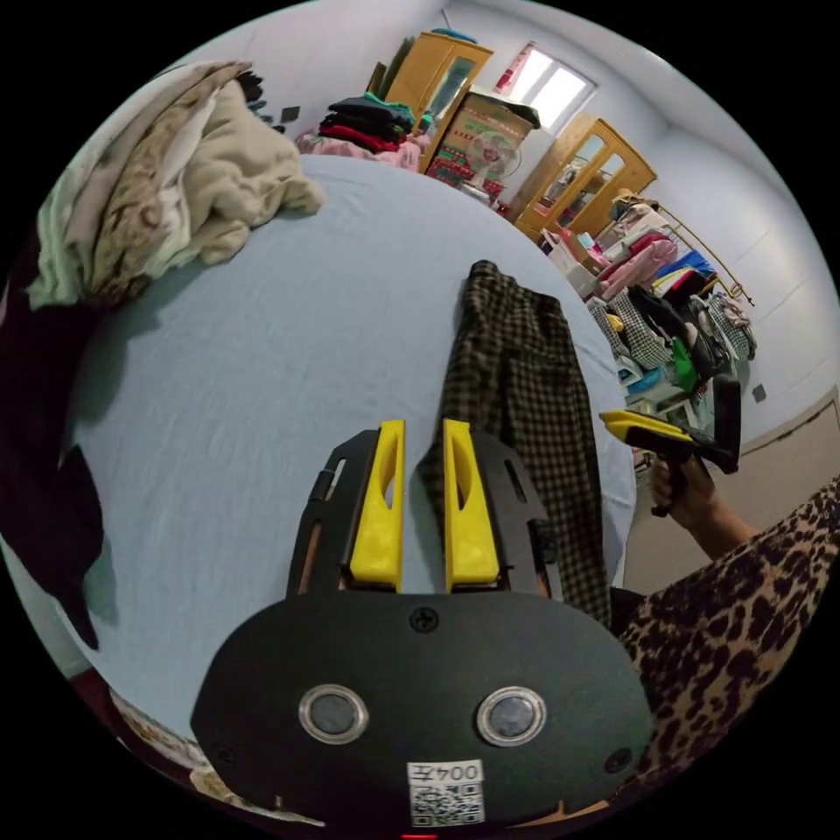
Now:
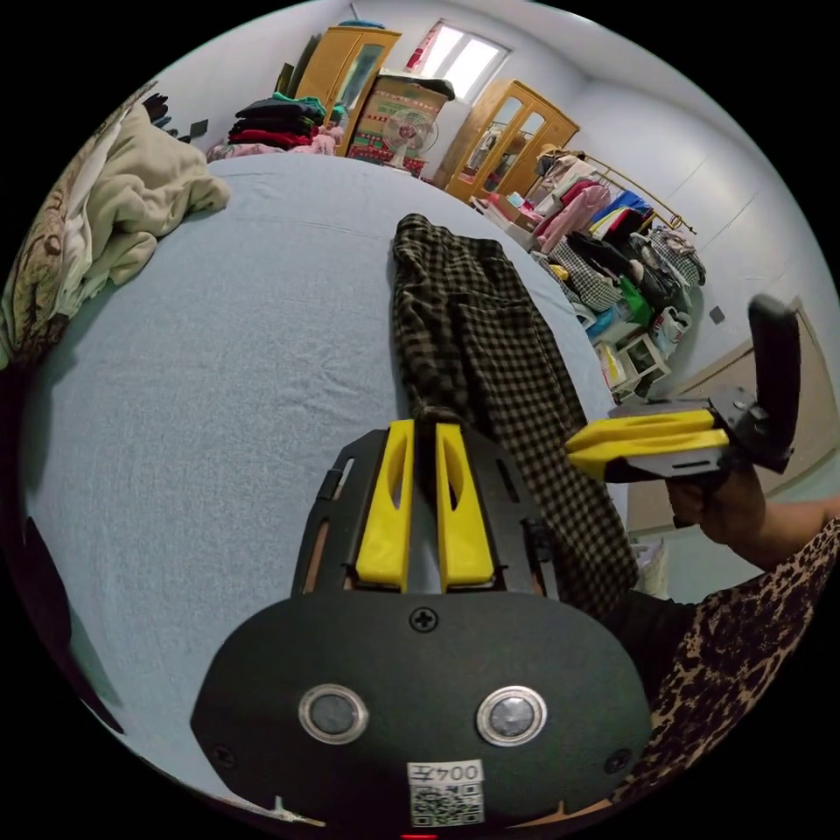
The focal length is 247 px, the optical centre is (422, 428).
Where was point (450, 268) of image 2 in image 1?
[509, 319]
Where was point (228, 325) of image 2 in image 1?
[313, 336]
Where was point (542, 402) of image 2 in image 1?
[563, 455]
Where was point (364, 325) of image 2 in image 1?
[427, 361]
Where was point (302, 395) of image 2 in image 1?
[369, 412]
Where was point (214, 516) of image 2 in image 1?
[278, 492]
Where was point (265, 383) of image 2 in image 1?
[339, 396]
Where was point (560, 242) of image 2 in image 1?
[621, 293]
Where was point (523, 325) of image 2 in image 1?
[563, 383]
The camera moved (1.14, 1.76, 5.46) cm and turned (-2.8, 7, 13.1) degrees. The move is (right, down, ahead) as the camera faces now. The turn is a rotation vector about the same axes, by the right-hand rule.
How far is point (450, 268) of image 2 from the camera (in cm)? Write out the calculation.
In image 1: (509, 319)
Lens distortion: too large to triangulate
Depth by eye ≈ 34.5 cm
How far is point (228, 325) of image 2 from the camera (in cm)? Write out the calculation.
In image 1: (313, 336)
Lens distortion: too large to triangulate
Depth by eye ≈ 19.8 cm
